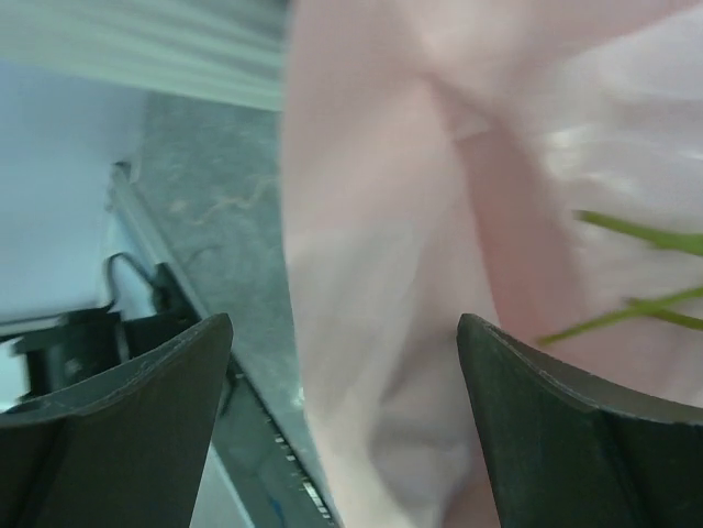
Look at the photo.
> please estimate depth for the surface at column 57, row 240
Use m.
The depth is 0.655 metres.
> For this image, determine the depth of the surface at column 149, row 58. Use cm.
Approximately 23.5 centimetres.
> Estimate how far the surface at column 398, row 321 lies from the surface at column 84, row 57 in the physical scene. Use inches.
Close to 8.3 inches.
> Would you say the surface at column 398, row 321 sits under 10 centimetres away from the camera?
nope
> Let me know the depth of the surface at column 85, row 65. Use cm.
It's roughly 22.5 centimetres from the lens.
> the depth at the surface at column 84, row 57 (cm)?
Depth: 22.0 centimetres.
